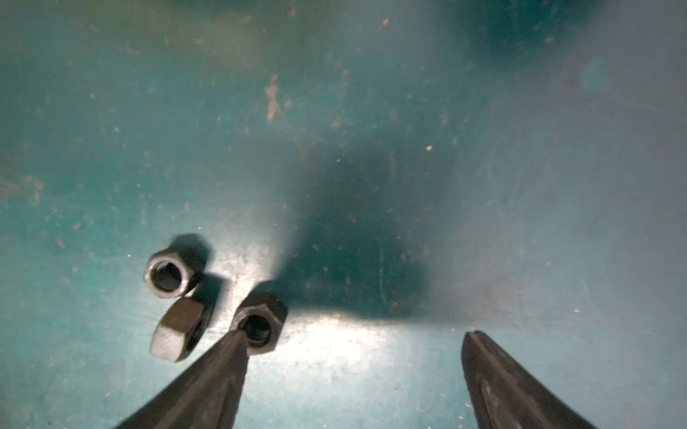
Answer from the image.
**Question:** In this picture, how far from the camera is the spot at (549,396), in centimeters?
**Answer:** 6.5 cm.

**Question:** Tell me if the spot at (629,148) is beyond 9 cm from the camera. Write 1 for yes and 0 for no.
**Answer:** 1

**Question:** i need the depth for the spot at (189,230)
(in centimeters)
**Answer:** 10.6 cm.

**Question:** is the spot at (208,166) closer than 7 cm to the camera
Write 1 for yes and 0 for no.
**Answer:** 0

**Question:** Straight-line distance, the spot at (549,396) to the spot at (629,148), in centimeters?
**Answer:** 11.4 cm.

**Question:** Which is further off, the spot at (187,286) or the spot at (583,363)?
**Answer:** The spot at (583,363).

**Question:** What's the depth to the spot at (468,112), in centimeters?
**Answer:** 10.5 cm.

